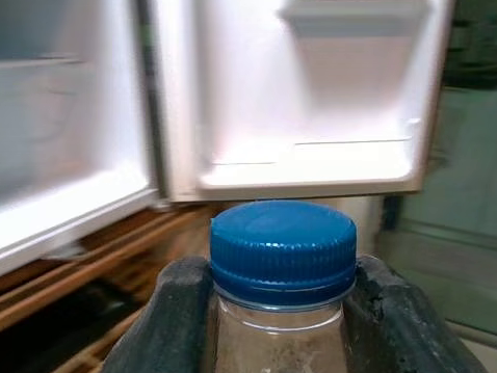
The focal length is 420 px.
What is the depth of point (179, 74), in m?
0.523
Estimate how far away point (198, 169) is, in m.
0.565
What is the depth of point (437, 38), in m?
0.502
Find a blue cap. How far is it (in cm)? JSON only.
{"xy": [284, 250], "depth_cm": 7.2}
